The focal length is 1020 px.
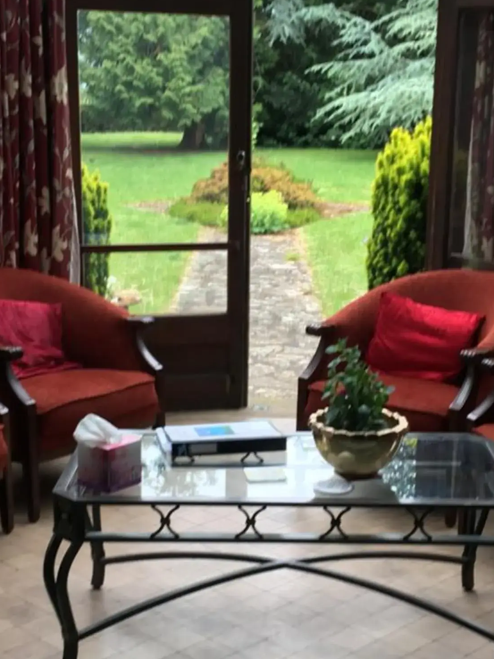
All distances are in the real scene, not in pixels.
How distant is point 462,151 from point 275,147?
592 cm

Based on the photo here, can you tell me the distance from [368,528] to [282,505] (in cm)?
111

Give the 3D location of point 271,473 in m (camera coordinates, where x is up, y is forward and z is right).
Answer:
(-0.42, 2.96, 0.07)

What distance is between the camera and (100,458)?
2.79 meters

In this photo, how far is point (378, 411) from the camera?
9.40ft

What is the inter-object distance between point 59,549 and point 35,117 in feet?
6.58

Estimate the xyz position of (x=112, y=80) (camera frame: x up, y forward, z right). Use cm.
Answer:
(114, 472, -61)

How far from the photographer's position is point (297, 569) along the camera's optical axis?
302cm

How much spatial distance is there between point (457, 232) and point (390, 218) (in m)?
1.64

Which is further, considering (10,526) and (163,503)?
(10,526)

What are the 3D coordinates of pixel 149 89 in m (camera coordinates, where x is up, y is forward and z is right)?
(1.12, 4.79, -0.45)

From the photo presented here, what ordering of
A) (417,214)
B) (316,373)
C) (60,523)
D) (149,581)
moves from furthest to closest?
(417,214), (316,373), (149,581), (60,523)

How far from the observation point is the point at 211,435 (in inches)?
121

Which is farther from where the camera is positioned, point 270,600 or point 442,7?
point 442,7

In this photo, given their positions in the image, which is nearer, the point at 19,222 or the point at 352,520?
the point at 352,520

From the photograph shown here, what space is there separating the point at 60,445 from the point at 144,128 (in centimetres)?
165

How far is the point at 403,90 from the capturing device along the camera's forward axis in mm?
9791

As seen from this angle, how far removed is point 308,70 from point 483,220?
6001 millimetres

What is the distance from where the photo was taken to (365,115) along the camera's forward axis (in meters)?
10.0

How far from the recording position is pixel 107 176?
191 inches

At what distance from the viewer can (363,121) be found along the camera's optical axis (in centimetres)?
1004

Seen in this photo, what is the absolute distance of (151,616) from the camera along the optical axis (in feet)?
10.2

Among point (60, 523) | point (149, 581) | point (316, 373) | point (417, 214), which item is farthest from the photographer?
point (417, 214)
